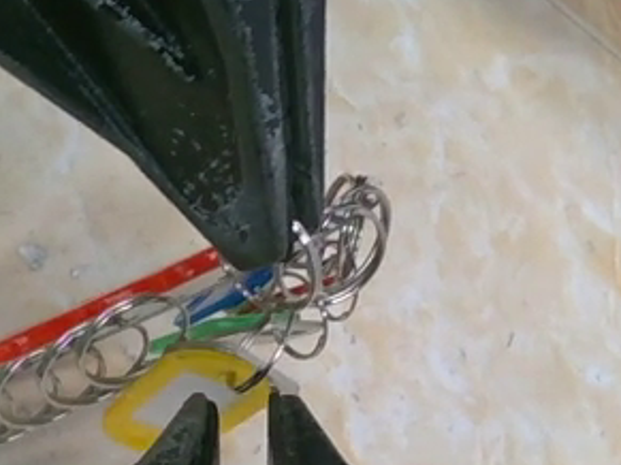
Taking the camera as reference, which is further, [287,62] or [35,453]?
[35,453]

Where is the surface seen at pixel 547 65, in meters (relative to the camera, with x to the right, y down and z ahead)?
(0.120, -0.085, 0.440)

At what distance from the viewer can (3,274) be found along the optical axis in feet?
0.807

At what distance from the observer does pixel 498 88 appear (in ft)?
1.348

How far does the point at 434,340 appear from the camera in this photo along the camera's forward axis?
0.336 metres

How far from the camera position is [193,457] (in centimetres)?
10.6

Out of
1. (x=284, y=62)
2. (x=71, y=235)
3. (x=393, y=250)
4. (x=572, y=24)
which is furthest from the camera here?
(x=572, y=24)

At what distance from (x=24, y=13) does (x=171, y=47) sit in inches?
1.09

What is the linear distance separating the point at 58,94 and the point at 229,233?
0.110 feet

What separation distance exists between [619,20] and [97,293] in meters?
0.332

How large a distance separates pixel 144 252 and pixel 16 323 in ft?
0.163

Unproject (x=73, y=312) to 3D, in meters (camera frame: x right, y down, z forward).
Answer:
(-0.072, 0.024, 0.251)

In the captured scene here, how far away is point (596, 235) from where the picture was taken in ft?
1.373

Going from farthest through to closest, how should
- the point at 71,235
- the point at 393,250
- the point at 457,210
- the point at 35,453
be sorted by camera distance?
the point at 457,210
the point at 393,250
the point at 71,235
the point at 35,453

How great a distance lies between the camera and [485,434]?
33.5 cm

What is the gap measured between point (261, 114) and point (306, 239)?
1.23 inches

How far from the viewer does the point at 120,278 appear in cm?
26.7

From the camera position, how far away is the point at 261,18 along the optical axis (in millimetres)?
106

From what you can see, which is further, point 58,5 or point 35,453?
point 35,453

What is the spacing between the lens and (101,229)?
0.883 ft

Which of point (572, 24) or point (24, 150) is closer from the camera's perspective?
point (24, 150)

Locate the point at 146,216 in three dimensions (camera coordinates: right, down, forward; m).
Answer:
(-0.055, -0.005, 0.280)

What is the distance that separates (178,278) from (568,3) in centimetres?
29.4
